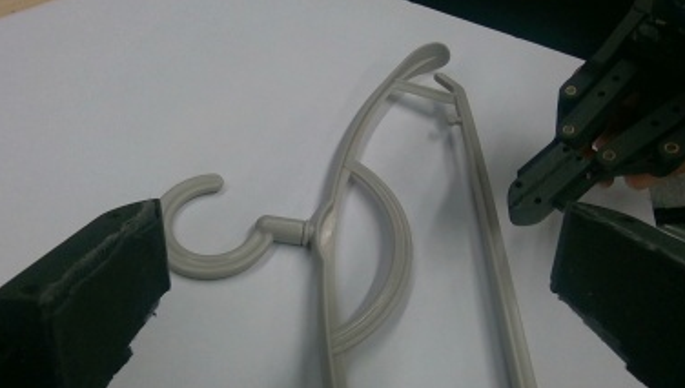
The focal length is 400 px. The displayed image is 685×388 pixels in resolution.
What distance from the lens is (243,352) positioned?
0.173m

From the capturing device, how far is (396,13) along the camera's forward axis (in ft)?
1.436

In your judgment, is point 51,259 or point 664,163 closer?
point 51,259

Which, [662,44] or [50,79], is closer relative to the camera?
[662,44]

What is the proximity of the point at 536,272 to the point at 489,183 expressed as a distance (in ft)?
0.212

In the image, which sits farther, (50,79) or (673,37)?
(50,79)

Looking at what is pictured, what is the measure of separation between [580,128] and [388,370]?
14.6 cm

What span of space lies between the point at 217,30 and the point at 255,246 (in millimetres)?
235

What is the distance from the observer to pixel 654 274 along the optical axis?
0.071 m

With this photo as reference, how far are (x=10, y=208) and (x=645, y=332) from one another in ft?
0.843

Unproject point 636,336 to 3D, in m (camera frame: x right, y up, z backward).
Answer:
(0.054, -0.026, -0.075)

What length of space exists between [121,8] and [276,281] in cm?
30.3

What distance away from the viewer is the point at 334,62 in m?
0.345

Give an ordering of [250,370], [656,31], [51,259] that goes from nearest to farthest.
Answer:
1. [51,259]
2. [250,370]
3. [656,31]

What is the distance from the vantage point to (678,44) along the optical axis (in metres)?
0.185

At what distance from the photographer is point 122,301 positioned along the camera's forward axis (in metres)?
0.068

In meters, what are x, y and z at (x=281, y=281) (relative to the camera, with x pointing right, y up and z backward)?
(-0.031, -0.044, -0.199)

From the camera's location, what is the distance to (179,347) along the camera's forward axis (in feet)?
0.554

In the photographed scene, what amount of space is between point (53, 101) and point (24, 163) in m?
0.058

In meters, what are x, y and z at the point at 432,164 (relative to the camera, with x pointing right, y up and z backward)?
(0.062, 0.020, -0.278)

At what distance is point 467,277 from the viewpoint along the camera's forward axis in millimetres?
222

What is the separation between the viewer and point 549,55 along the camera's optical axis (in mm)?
432

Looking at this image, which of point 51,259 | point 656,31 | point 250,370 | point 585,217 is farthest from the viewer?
point 656,31
